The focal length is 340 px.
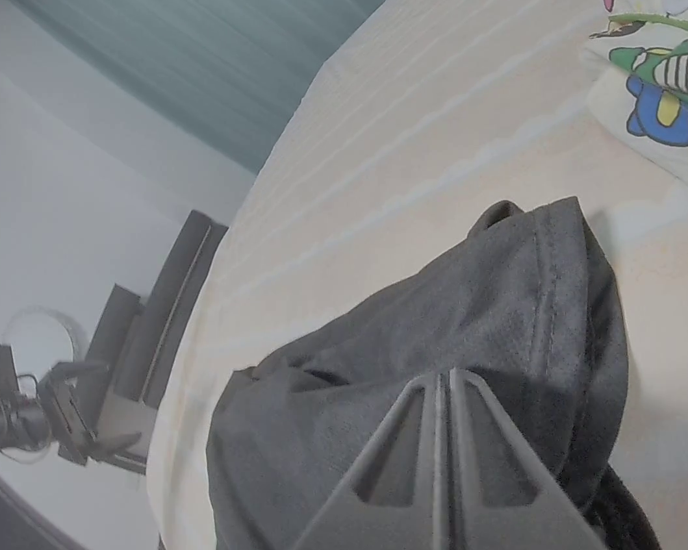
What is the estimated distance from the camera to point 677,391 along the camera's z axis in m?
0.064

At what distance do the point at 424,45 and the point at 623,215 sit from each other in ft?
1.169

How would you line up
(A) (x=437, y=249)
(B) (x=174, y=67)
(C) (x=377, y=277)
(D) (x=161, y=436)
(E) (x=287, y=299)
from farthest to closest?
(B) (x=174, y=67) > (D) (x=161, y=436) > (E) (x=287, y=299) > (C) (x=377, y=277) > (A) (x=437, y=249)

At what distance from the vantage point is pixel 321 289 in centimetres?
27.9

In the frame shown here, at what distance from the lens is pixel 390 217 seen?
0.234 metres

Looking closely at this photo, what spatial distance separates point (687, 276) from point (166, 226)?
242.3 centimetres

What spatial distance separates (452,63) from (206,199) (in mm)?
2247

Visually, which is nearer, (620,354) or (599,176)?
(620,354)

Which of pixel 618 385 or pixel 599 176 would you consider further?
pixel 599 176

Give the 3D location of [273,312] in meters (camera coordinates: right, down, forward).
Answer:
(-0.072, 0.038, 0.354)

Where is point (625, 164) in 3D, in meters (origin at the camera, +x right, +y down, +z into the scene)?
(0.108, -0.039, 0.096)

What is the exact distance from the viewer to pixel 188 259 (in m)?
2.112

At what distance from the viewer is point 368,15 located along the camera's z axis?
3.951 feet

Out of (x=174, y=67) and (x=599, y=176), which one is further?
(x=174, y=67)

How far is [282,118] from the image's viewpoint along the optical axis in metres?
1.895

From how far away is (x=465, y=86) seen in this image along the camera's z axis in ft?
0.721

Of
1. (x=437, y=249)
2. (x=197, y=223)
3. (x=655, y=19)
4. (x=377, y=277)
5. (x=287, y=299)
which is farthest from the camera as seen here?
(x=197, y=223)

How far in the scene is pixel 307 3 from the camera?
1.225 m

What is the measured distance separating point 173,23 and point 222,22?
32.5 cm

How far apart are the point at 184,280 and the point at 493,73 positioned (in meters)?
2.160

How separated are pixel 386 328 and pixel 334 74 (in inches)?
33.94

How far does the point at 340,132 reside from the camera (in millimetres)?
444

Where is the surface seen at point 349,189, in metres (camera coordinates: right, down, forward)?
(0.003, -0.081, 0.322)
